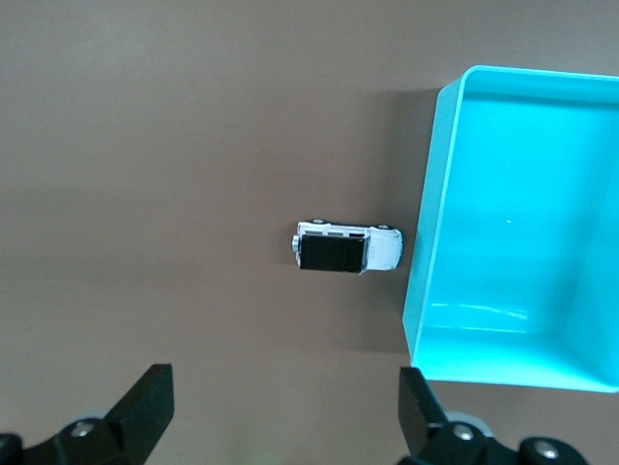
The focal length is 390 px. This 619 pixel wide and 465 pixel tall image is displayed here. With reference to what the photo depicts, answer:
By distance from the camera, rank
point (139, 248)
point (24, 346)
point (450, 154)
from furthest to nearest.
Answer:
point (24, 346), point (139, 248), point (450, 154)

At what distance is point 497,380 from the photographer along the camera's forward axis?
0.417m

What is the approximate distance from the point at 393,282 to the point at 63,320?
444mm

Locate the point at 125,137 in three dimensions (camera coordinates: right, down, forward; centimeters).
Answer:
(-21.4, -11.0, 44.9)

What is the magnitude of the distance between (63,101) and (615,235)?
654 millimetres

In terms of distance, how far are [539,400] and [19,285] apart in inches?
28.83

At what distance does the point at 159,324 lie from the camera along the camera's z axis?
1.701ft

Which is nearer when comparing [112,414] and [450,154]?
[112,414]

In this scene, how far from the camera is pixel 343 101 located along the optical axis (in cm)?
43.3

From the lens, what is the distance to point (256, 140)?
0.447m

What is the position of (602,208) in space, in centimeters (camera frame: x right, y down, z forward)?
(35.8, -3.0, 46.1)

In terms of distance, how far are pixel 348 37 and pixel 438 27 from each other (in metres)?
0.097

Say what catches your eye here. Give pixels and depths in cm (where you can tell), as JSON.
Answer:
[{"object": "bin", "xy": [433, 292]}, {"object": "jeep toy", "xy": [347, 248], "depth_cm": 43.1}]

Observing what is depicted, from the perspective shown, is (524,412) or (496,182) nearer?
(496,182)

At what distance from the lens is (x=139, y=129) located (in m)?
0.446

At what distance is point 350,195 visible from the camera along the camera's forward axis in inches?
18.30

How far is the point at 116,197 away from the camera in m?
0.469

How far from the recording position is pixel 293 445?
0.574 metres
